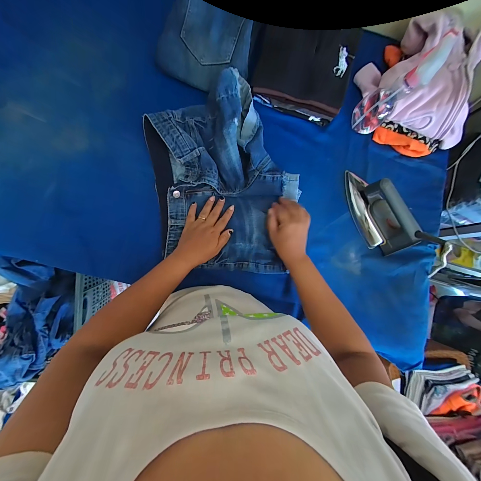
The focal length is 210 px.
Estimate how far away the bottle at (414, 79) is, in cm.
45.2
